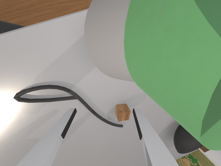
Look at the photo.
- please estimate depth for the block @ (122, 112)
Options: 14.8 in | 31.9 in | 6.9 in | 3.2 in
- 6.9 in
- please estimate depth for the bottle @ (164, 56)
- 0.3 in
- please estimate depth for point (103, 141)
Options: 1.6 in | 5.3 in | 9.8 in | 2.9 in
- 9.8 in
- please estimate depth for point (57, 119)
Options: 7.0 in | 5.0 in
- 7.0 in
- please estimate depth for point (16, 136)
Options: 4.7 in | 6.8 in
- 6.8 in
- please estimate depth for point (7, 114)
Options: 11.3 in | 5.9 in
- 5.9 in
